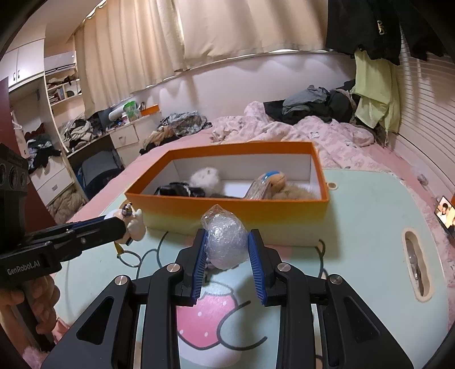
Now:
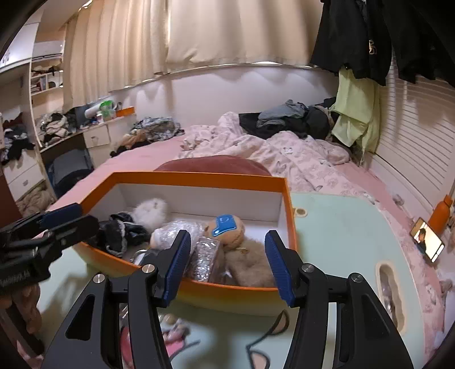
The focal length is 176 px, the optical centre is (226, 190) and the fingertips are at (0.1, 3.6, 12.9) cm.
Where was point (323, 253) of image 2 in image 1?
[353, 219]
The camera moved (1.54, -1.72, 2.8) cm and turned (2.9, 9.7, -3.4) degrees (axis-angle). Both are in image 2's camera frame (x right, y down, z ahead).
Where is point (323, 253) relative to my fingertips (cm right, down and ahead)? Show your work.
Same point in image 1: (353, 219)
Lens distortion: too large to triangulate
Depth by eye ≈ 16.8 cm
Right of the camera ≈ 11.1 cm
Down from the camera ≈ 7.1 cm
From the fingertips = (right, down, depth) - fingertips = (11.1, 7.1, 16.8) - (0.1, 3.6, 12.9) = (11.0, 3.5, 3.9) cm
Would closing now pinch that exact spot? no
